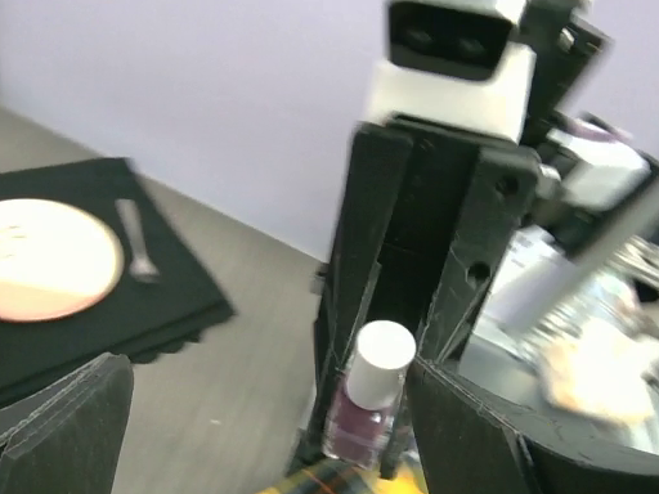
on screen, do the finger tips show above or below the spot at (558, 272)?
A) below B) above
A
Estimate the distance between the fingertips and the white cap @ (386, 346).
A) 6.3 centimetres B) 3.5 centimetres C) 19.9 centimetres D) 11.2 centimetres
B
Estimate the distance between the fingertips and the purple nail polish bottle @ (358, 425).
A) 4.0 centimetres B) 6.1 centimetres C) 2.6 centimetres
A
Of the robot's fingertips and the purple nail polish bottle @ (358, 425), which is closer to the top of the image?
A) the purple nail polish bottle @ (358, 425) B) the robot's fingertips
B
